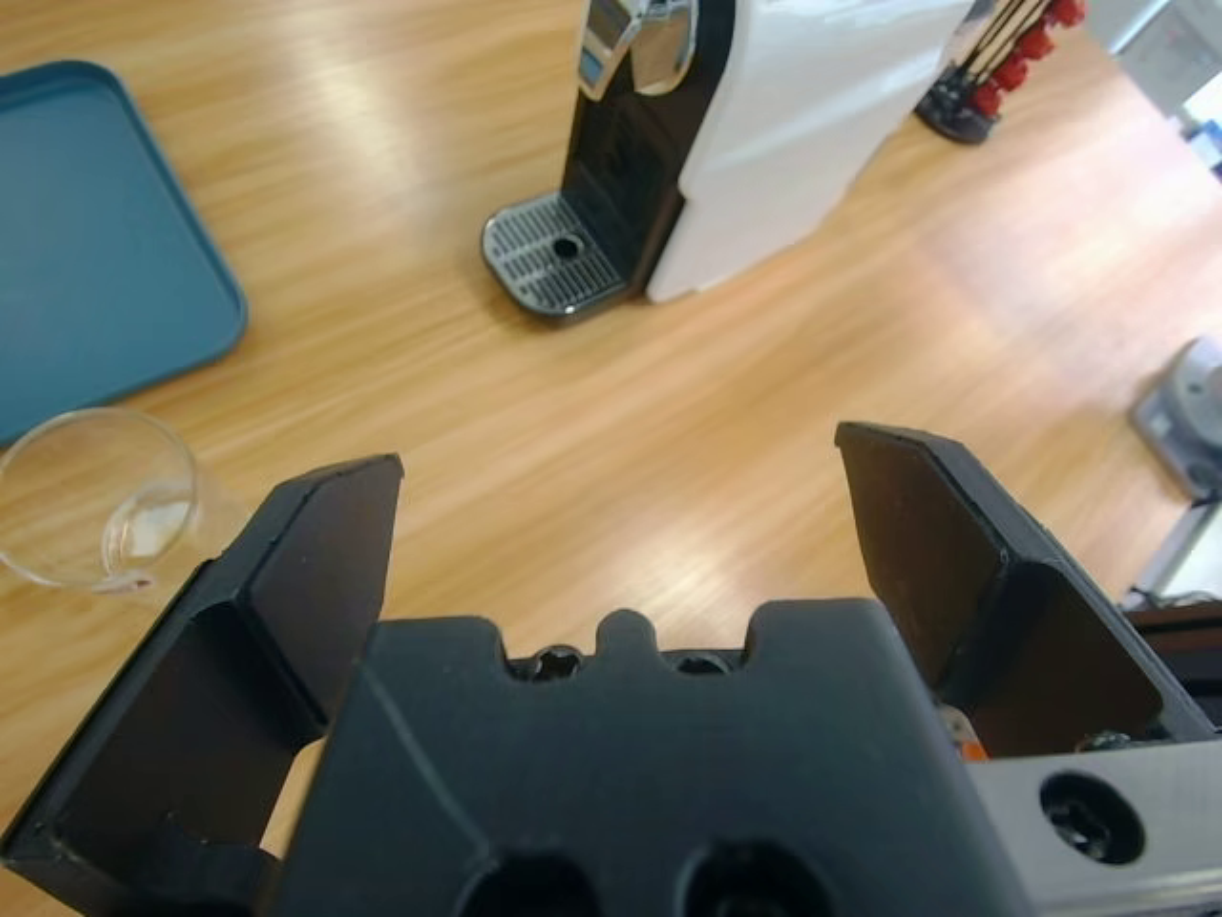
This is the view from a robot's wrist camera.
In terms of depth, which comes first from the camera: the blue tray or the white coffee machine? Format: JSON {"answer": "white coffee machine"}
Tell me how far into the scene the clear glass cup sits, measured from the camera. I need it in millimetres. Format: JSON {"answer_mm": 282}
